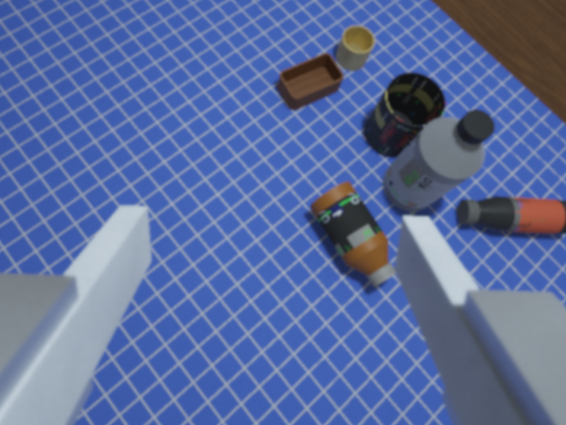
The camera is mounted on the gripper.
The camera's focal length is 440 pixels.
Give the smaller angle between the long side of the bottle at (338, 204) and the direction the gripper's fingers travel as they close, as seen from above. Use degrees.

57

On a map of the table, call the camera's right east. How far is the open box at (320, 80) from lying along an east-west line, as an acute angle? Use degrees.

29

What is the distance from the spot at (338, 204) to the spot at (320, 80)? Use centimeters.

19.7

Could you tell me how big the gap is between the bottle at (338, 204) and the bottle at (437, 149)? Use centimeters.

4.4

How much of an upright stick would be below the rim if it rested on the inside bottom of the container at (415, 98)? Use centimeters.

8.6

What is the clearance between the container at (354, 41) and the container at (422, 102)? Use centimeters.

6.6

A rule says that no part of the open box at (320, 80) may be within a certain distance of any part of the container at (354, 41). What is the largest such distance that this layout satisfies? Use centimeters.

1.8

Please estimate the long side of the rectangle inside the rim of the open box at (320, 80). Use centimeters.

7.2

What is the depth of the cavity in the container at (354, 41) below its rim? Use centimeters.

3.5

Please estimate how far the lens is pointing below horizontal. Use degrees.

74

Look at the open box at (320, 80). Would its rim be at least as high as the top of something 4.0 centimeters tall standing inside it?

no

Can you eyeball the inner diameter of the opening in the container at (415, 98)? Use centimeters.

6.8

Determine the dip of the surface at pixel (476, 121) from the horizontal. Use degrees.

0

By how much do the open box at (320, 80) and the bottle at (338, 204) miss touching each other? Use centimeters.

12.4

